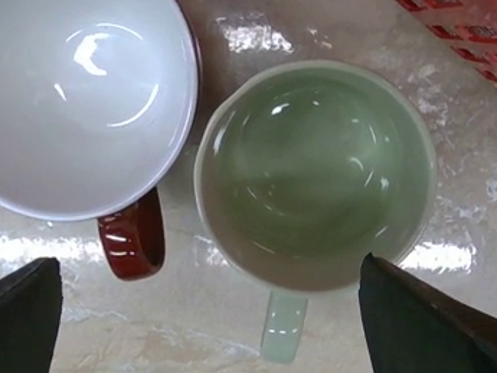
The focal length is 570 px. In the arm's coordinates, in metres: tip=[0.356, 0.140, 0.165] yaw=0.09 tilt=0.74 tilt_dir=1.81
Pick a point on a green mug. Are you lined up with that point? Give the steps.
Green mug: pixel (316, 164)
Going straight down, the gripper lands at: (248, 198)
Error right in the image ≈ 0.033 m
Error up in the image ≈ 0.016 m
Image right, in the arm's axes = (cos(yaw), sin(yaw)) = (cos(0.09), sin(0.09)) = (0.996, 0.090)
Image up, in the arm's axes = (-sin(yaw), cos(yaw)) = (-0.090, 0.996)
Move = error right · image right + error up · image up = 0.033 · (0.996, 0.090) + 0.016 · (-0.090, 0.996) = (0.031, 0.019) m
Target = tip + move = (0.356, 0.140) + (0.031, 0.019) = (0.387, 0.159) m
Distance to move = √(0.031² + 0.019²) = 0.036 m
Lined up (within 0.02 m)? 0.036 ≥ 0.02, so no
